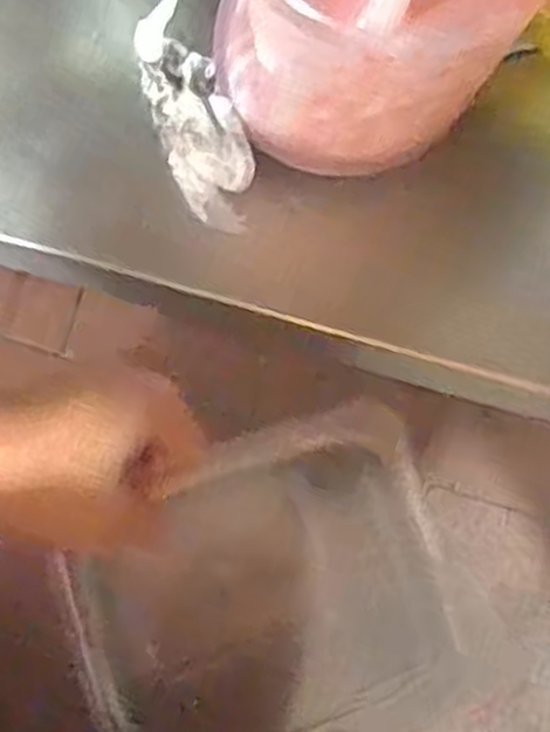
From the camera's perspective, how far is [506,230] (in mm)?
565

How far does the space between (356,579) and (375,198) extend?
25.3 cm

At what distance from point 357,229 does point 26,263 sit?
0.201 meters

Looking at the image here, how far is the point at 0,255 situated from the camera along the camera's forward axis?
0.527m

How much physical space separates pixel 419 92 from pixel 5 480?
244 millimetres

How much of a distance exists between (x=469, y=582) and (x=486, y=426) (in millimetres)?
105

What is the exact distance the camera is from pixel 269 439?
43.5 centimetres

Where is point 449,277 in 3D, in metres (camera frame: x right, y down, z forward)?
(0.106, -0.056, 0.578)

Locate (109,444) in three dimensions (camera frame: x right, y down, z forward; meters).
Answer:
(-0.066, 0.030, 0.367)

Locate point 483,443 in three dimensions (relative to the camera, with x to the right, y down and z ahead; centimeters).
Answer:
(14.0, 5.0, 65.0)

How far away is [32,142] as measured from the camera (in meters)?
0.517

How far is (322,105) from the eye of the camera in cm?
41.7

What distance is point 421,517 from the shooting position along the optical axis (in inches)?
25.52

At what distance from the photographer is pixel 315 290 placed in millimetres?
578

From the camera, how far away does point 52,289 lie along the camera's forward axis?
643 millimetres

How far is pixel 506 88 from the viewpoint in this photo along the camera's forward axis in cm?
54.0
